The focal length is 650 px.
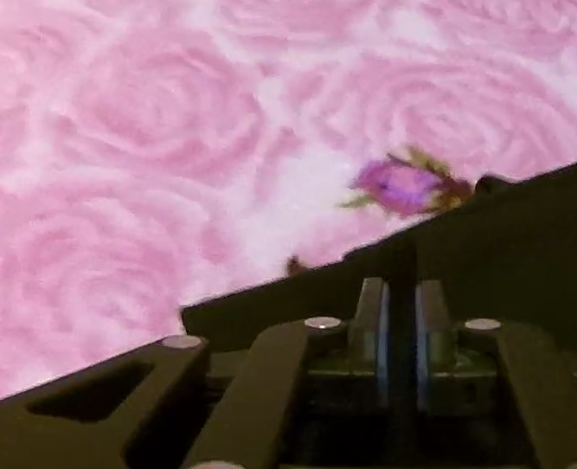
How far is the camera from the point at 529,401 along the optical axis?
7.5 centimetres

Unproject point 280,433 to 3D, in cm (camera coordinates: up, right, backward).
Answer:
(-2.4, -0.2, -7.5)

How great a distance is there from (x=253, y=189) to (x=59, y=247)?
0.085 meters

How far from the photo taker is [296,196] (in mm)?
268

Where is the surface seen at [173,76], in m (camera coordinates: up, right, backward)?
(0.079, -0.061, -0.318)

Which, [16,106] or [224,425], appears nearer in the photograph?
[224,425]

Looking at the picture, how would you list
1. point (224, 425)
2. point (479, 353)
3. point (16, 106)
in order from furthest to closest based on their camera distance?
point (16, 106)
point (479, 353)
point (224, 425)

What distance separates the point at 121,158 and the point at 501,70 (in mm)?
207

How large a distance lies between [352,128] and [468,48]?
0.336 feet

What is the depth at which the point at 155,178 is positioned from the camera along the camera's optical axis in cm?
27.2

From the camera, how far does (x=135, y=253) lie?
0.247 m

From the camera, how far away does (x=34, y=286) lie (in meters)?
0.235

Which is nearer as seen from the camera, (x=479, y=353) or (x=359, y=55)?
(x=479, y=353)

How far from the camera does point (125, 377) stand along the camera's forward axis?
3.50 inches

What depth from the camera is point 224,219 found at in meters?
0.259

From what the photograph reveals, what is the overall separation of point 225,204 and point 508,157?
0.134 metres

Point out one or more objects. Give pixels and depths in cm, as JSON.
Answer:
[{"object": "bed", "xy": [157, 68], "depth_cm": 32.2}]

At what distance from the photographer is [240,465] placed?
0.067 m
